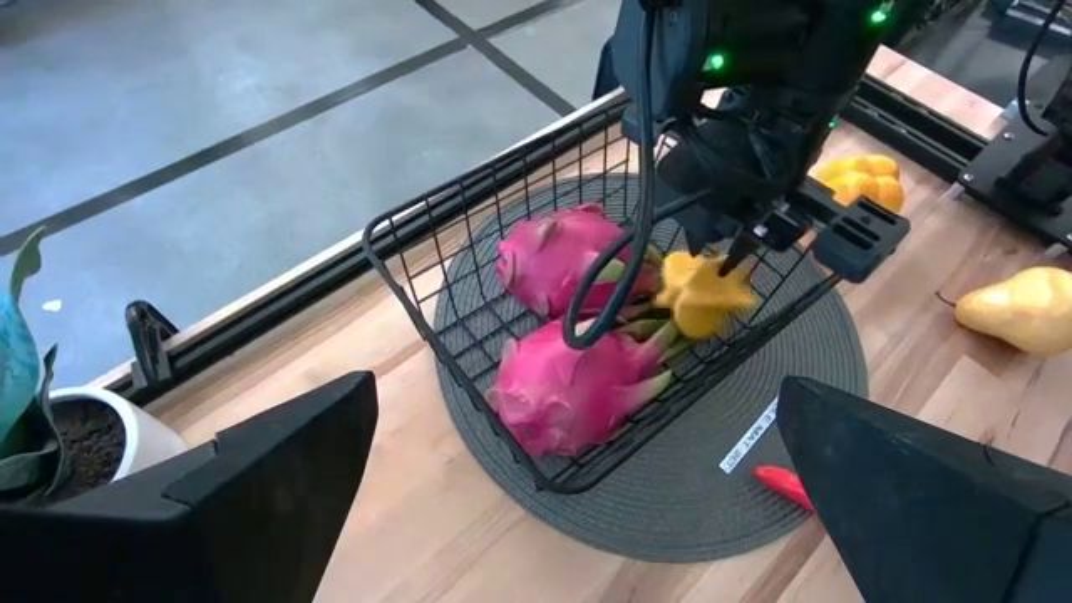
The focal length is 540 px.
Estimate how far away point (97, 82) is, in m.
2.031
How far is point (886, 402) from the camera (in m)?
0.455
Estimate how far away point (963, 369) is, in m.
0.476
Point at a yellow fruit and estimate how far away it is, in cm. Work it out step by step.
Location: (704, 290)
Endpoints: (667, 253), (730, 320)
Apparent size = √((730 − 667)² + (320 − 253)²) = 92 px
True size ≈ 7.4 cm
Depth = focal length × true size / apparent size = 540 × 7.4 / 92 = 43.4 cm
